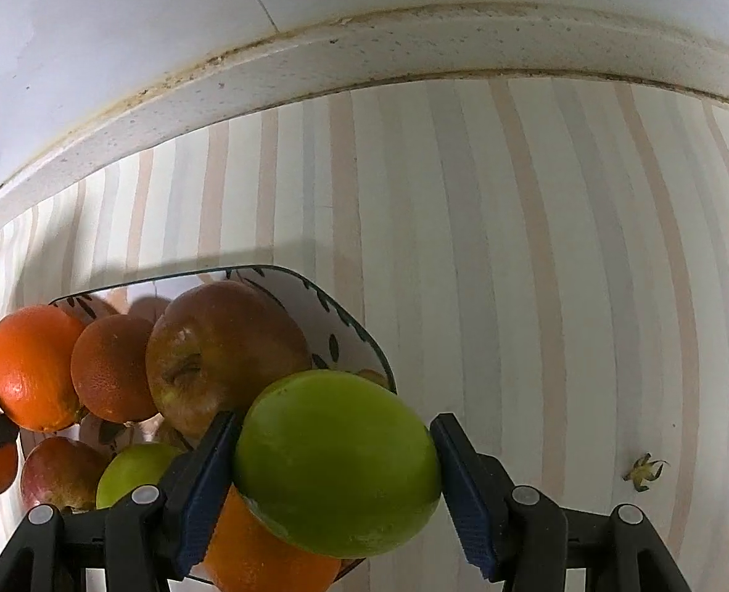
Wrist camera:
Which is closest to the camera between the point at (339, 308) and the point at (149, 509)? the point at (149, 509)
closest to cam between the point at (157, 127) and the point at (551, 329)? the point at (551, 329)
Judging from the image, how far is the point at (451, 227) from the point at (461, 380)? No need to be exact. 72 millimetres
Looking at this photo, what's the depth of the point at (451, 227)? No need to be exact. 180 millimetres
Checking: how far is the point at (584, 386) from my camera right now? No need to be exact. 153 millimetres
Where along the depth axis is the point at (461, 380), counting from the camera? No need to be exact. 165 millimetres
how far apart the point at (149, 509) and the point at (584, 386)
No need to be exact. 174 millimetres
